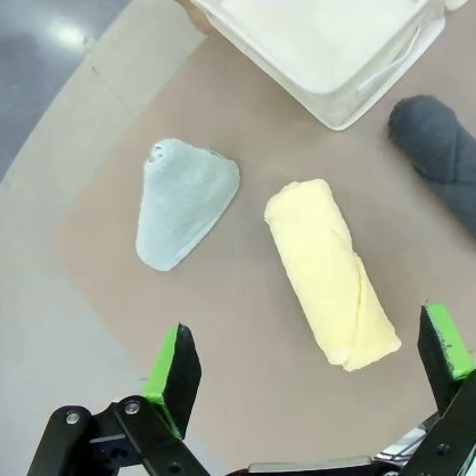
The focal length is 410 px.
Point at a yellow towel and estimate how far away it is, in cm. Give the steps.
Position in the image: (353, 333)
Edges: (286, 185), (368, 363)
Size in pixels = √((368 − 286)² + (363 − 185)²) = 196 px
Real size ≈ 22.2 cm
Distance from the camera = focal length × real size ÷ size in pixels = 410 × 22.2 ÷ 196 = 46.4 cm
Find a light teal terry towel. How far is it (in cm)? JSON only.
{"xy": [189, 182], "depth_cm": 40.5}
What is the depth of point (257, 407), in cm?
53.7
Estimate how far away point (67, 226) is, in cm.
63.8
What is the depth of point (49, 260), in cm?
173.5
